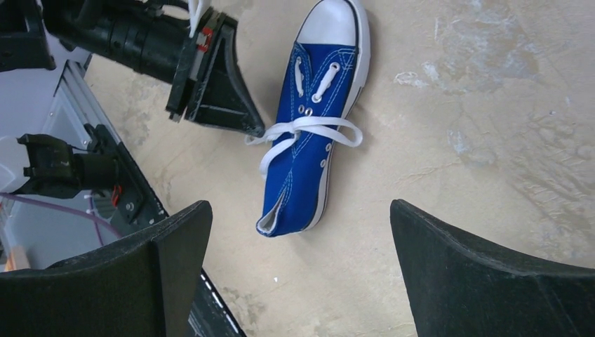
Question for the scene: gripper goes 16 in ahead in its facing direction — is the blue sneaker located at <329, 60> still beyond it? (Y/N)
N

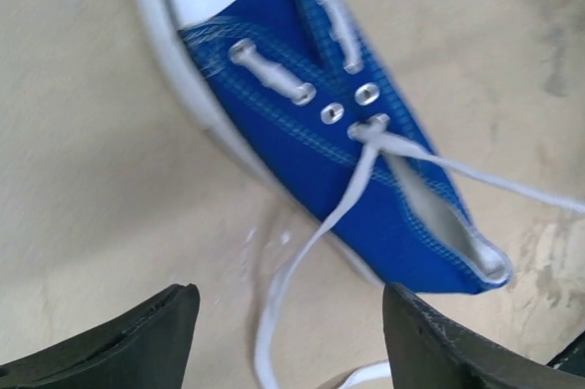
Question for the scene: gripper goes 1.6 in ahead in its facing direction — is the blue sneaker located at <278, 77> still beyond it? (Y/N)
Y

